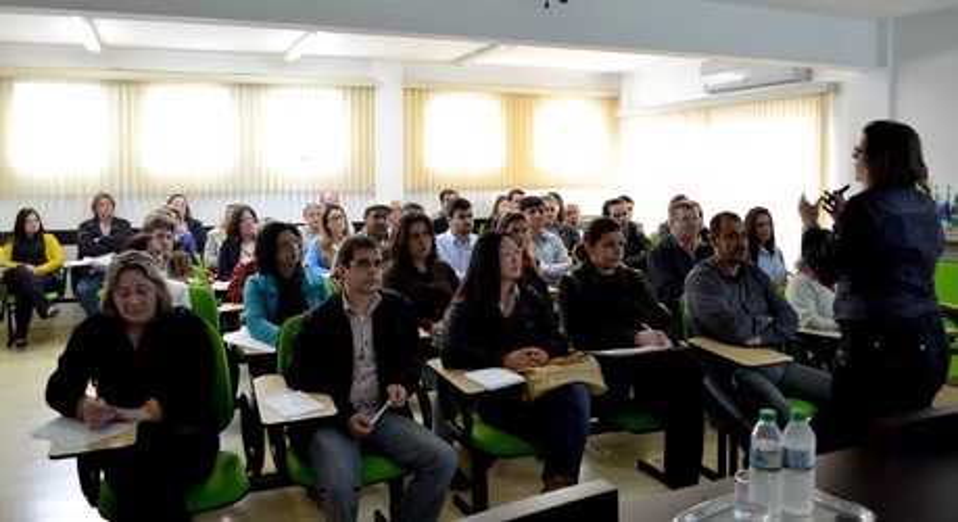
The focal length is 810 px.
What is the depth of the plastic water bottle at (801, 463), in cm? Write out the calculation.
Endpoints: (798, 409), (798, 517)
True span ≈ 19.0 cm
Span in the image = 517 − 409 = 108 px
Depth = focal length × true span / span in the image = 810 × 19.0 / 108 = 142.5 cm
